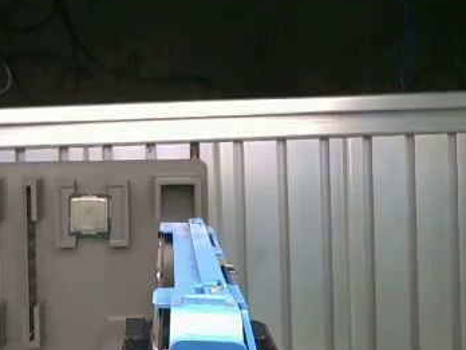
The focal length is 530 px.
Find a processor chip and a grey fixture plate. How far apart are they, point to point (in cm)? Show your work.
Processor chip: at (90, 211), depth ≈ 46.6 cm
Grey fixture plate: at (42, 319), depth ≈ 46.9 cm
Offset across the image ≈ 10.6 cm
Depth offset = 46.9 - 46.6 = 0.3 cm
Total distance = √(offset across the image² + depth offset²) = √(10.6² + 0.3²) = 10.6 cm
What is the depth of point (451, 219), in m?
0.493
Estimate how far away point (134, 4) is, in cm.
132.4
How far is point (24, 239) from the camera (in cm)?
46.6
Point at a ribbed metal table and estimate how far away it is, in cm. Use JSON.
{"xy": [410, 251], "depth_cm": 49.3}
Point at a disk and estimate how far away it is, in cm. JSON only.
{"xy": [196, 279], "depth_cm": 15.8}
